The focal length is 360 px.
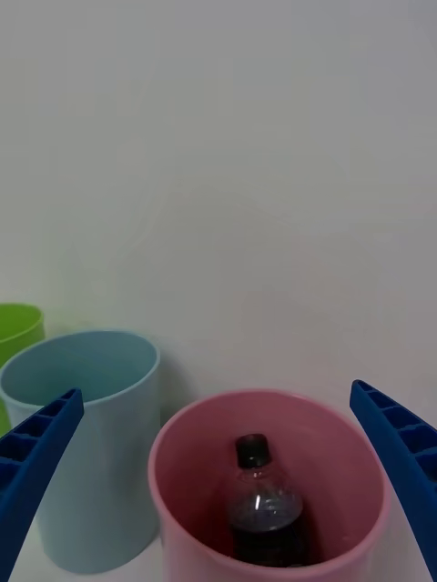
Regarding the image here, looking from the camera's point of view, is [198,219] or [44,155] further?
[44,155]

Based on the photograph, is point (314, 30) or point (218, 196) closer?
point (314, 30)

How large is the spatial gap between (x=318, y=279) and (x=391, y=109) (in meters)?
0.14

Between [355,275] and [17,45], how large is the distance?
492 mm

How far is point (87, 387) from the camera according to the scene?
0.46 meters

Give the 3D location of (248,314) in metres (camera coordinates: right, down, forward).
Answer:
(0.034, 0.020, 0.360)

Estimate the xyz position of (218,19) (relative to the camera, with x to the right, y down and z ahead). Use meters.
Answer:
(0.004, -0.238, 0.306)

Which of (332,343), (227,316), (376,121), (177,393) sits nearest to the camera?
(376,121)

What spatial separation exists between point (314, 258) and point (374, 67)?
0.481 feet

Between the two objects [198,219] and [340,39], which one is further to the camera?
[198,219]

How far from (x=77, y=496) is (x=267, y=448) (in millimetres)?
198

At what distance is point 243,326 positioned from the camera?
36.8 centimetres

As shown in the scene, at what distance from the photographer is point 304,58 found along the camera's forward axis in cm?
27.8

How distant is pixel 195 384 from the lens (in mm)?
429

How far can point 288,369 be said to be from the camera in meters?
0.35

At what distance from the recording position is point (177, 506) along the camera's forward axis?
0.31 m

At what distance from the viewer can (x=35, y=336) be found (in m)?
0.48

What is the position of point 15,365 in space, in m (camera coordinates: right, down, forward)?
(-0.219, 0.078, 0.389)

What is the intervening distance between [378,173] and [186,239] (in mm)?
193

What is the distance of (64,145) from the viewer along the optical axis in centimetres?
44.7

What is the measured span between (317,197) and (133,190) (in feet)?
0.69

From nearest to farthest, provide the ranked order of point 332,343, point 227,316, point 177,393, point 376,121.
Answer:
point 376,121, point 332,343, point 227,316, point 177,393

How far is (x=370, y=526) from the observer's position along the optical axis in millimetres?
225
